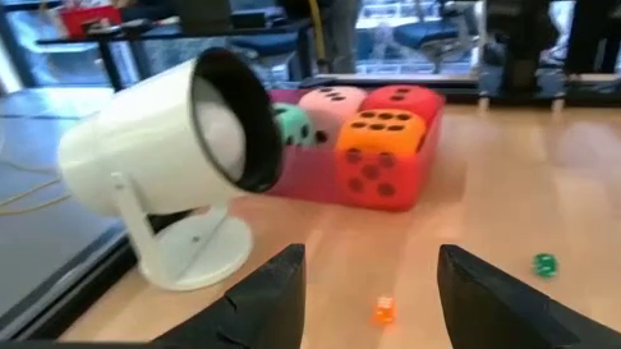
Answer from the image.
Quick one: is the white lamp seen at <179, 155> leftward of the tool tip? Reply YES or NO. YES
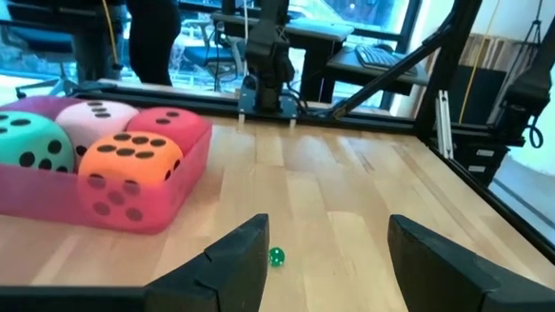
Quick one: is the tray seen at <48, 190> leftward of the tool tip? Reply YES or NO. YES
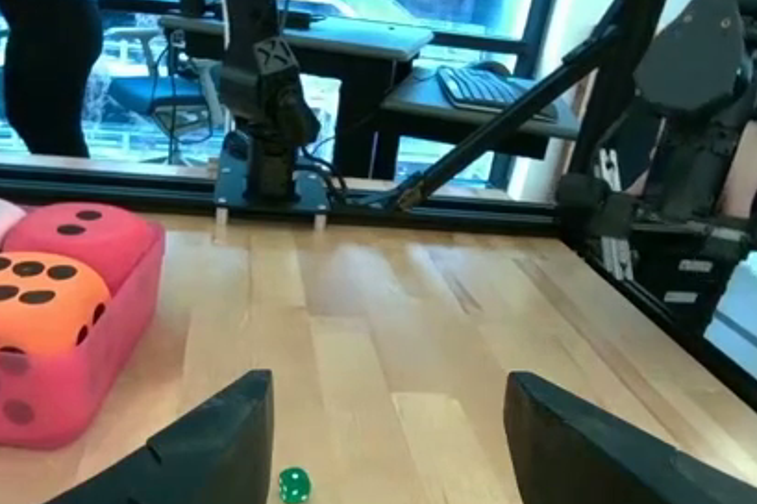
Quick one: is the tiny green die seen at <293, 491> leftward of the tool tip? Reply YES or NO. YES
